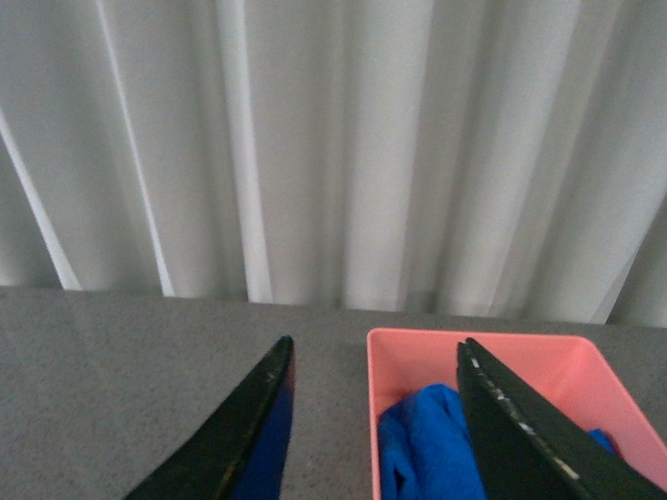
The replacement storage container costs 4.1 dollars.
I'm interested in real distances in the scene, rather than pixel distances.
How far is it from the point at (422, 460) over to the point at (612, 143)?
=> I'd say 44.1 centimetres.
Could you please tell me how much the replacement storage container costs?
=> 4.1 dollars
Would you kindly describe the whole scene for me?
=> Two dark gripper fingers reach in from the bottom of the view over a speckled grey surface. On the right is an open pinkish-red container with crumpled blue material inside. Pale grey curtains hang across the background.
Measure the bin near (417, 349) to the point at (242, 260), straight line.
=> About 31.5 centimetres, straight-line.
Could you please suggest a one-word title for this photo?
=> Gripper
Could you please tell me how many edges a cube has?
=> A cube has 12 edges.
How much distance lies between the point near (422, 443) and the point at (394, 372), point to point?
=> About 11.9 centimetres.
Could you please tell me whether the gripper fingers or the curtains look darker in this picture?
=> The gripper fingers
